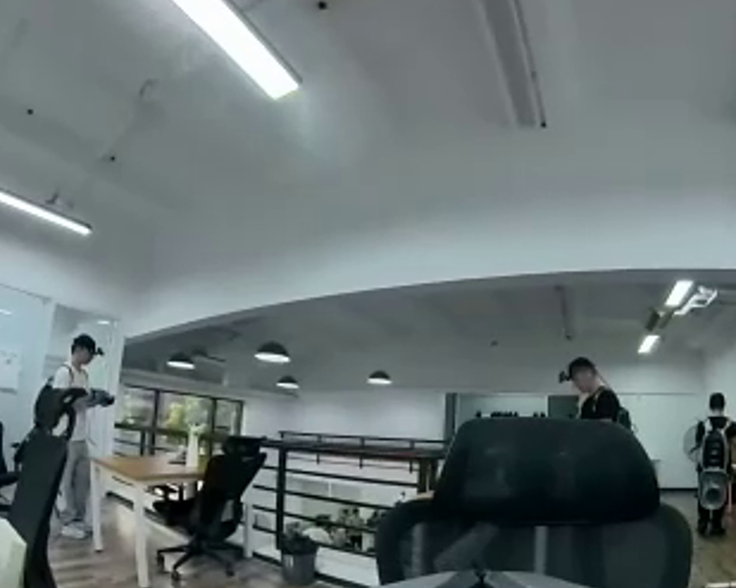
Give the depth of point (606, 443) relative to the camera.
[a] 0.43 meters
[b] 0.88 meters
Answer: a
How far is point (620, 560) away from point (680, 405)?
[a] 2.68 meters
[b] 10.50 meters
[c] 20.77 meters
[d] 5.30 meters
Answer: d
Work out which of point (680, 405) and point (620, 560) is closer to the camera.
[a] point (680, 405)
[b] point (620, 560)
Answer: b
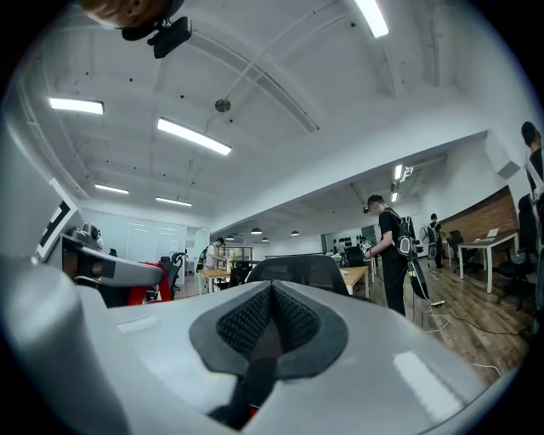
Give the depth of point (182, 134) relative to the camera.
[a] 1.45 meters
[b] 5.03 meters
[c] 2.70 meters
Answer: a
How far is point (204, 223) away from point (182, 134)?
[a] 4.38 meters
[b] 2.36 meters
Answer: a
Work out which of point (197, 176) and point (204, 223) is closer to the camera.
[a] point (204, 223)
[b] point (197, 176)
Answer: b
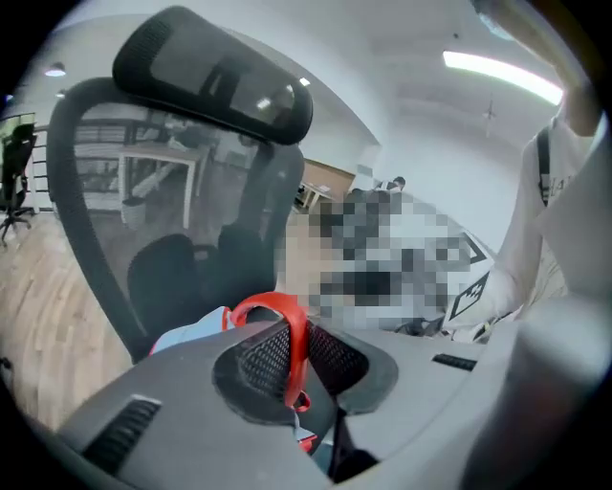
Give the depth of point (190, 221) relative to the camera.
[a] 0.22 meters
[b] 0.08 meters
[c] 0.13 meters
Answer: a
How far is point (357, 144) away from point (204, 291)?
[a] 8.13 meters
[b] 1.88 meters
[c] 3.91 meters
Answer: c
Work out which of point (328, 125) and point (357, 144) is closer to the camera.
[a] point (357, 144)
[b] point (328, 125)
Answer: a
